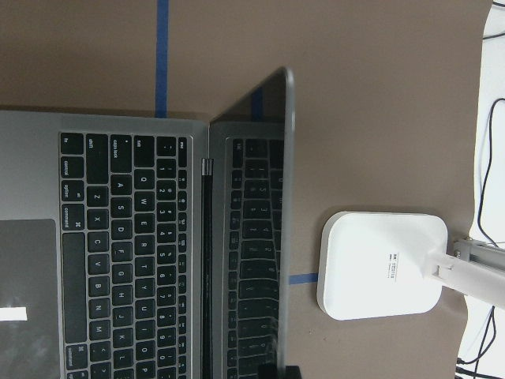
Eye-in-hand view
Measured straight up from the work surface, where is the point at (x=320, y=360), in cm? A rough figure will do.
About 0 cm

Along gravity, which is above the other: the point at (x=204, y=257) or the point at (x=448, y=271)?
The point at (x=448, y=271)

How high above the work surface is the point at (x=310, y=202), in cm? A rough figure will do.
About 0 cm

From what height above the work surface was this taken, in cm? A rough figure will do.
About 34 cm

